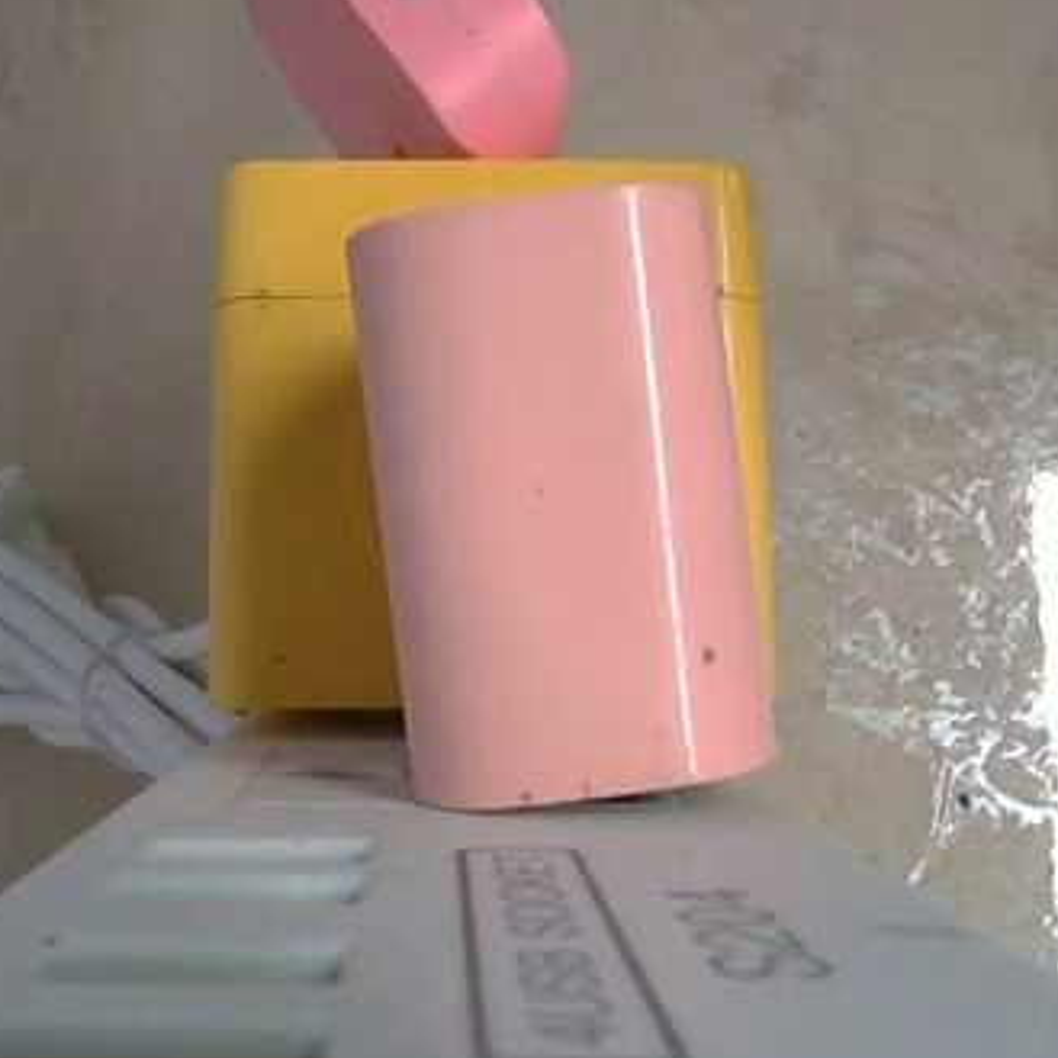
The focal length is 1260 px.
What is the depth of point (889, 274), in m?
0.34
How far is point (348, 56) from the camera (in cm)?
14.5
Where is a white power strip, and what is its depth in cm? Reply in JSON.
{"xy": [307, 1017], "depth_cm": 5.0}
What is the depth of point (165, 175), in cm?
37.6
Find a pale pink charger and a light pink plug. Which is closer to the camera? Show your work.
Pale pink charger: pixel (545, 345), depth ≈ 8.5 cm
Light pink plug: pixel (410, 40), depth ≈ 13.4 cm
Depths: 8.5 < 13.4
Closer to the camera: pale pink charger
